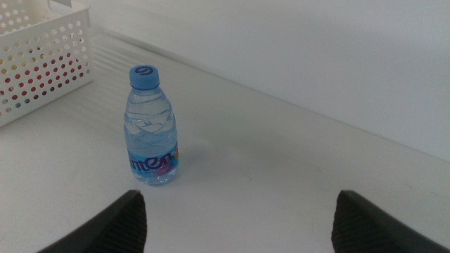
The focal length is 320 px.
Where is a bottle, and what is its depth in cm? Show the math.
Pixel: (150, 126)
Opposite edges: (124, 128), (175, 122)
Size in the image = √((175 − 124)² + (128 − 122)²) = 51 px
Actual size ≈ 6.2 cm
Distance from the camera = focal length × actual size / size in the image = 320 × 6.2 / 51 = 38.9 cm
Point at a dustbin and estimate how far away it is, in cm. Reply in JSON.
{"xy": [39, 60], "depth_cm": 50.5}
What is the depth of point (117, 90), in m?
0.610
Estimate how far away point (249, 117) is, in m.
0.561
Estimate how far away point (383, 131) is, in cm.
54.9
